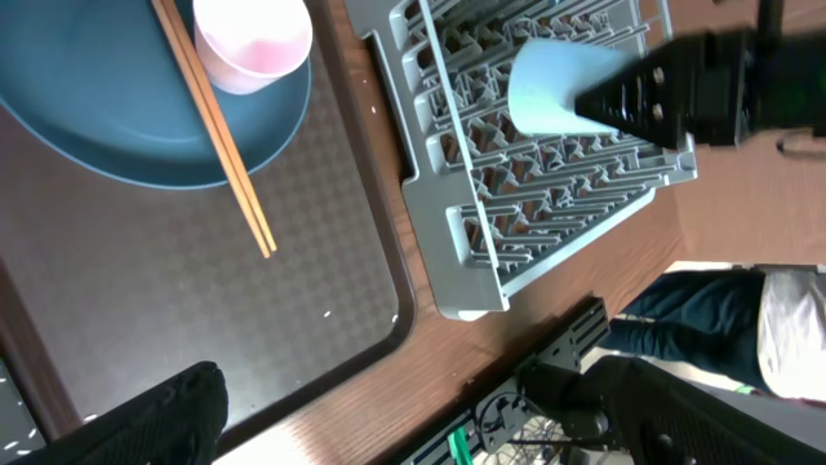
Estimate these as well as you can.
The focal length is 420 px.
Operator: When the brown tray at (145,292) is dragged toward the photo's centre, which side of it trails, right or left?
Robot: left
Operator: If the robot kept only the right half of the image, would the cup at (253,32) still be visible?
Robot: no
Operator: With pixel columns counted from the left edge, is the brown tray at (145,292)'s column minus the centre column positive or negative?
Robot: negative
